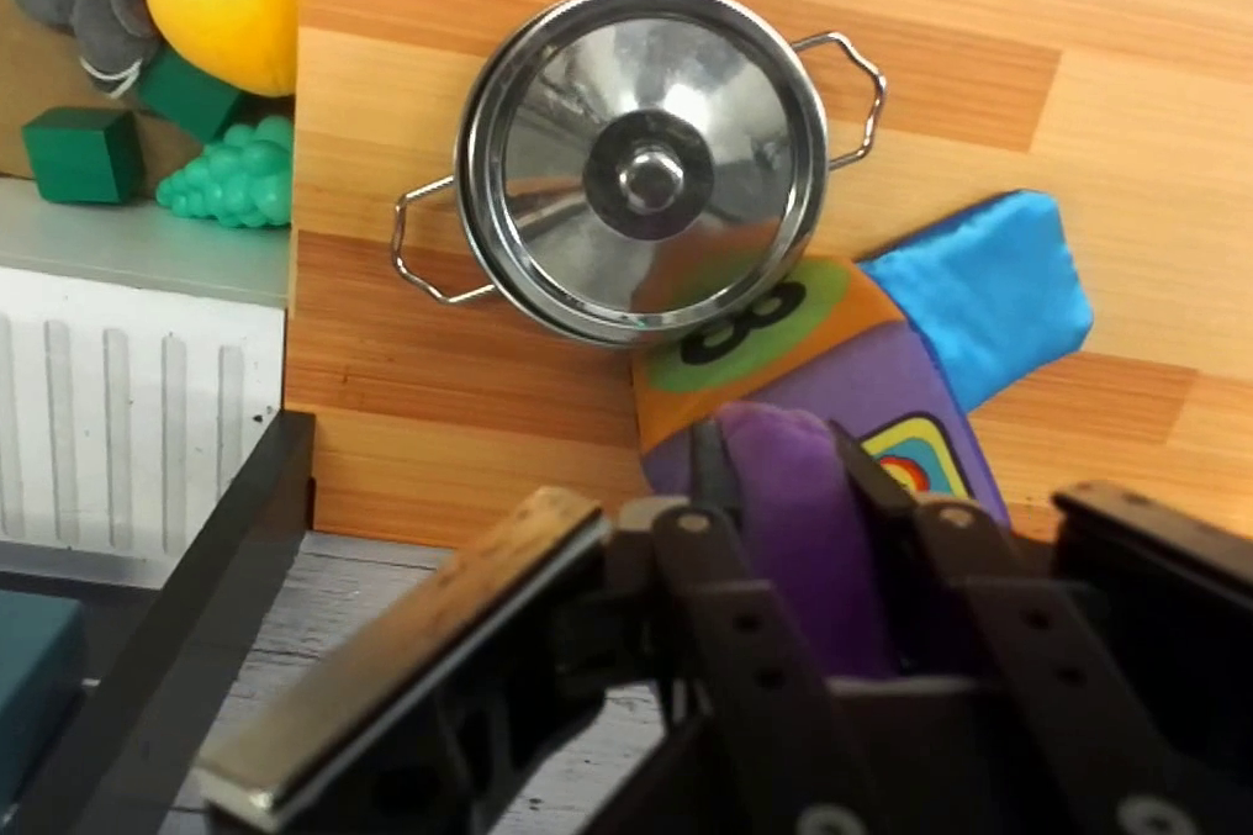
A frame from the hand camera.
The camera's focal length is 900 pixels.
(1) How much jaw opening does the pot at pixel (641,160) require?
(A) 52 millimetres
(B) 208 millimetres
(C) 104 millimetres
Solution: (C)
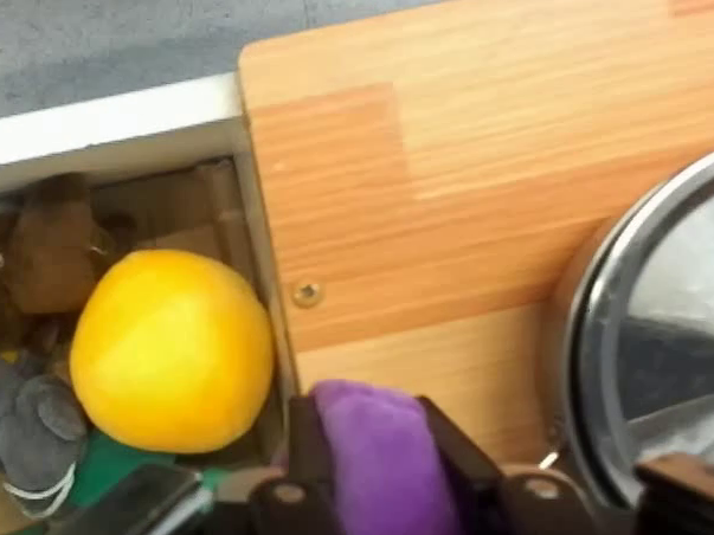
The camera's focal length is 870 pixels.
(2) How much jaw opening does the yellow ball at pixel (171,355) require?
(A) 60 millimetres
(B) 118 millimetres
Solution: (A)
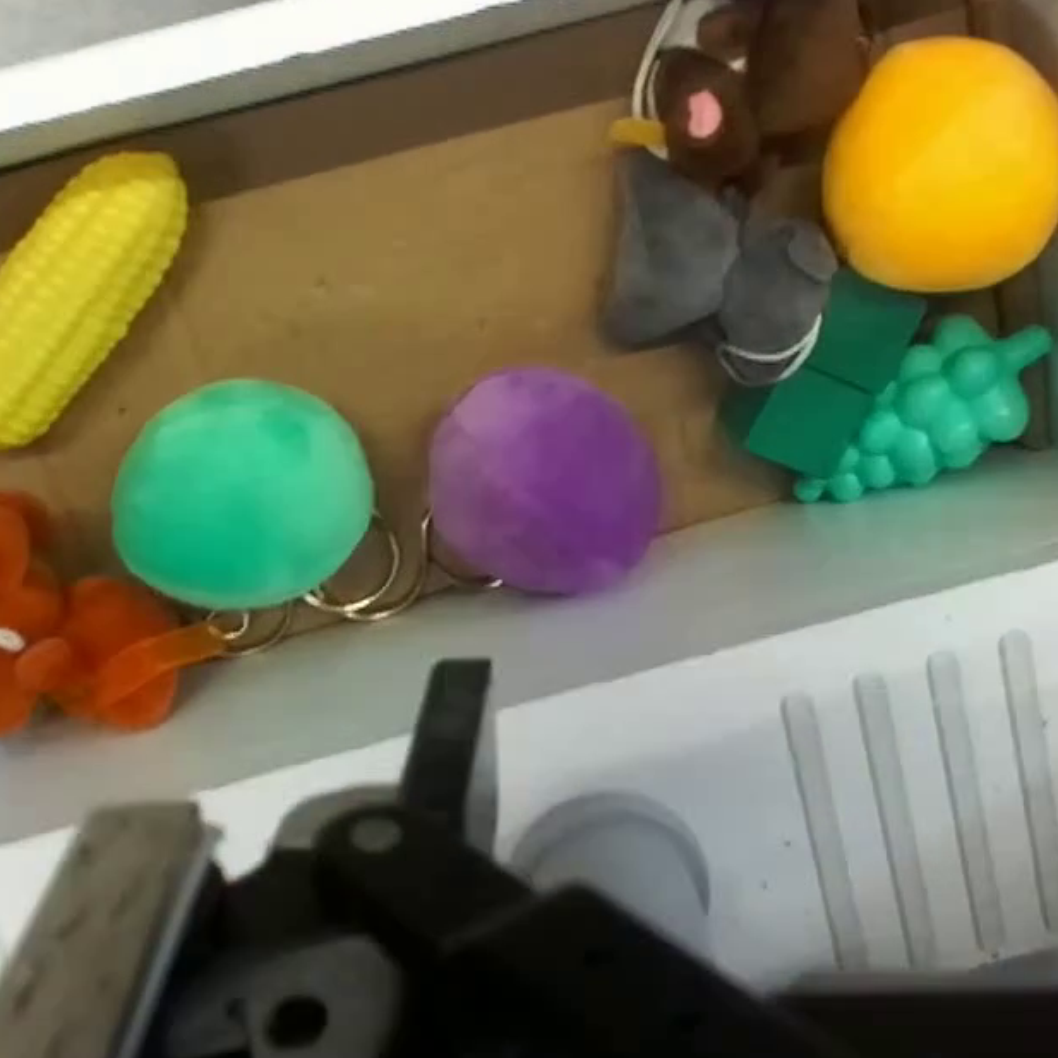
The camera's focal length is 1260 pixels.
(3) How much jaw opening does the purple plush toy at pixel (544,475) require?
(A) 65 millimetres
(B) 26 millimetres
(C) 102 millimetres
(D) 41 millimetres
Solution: (A)
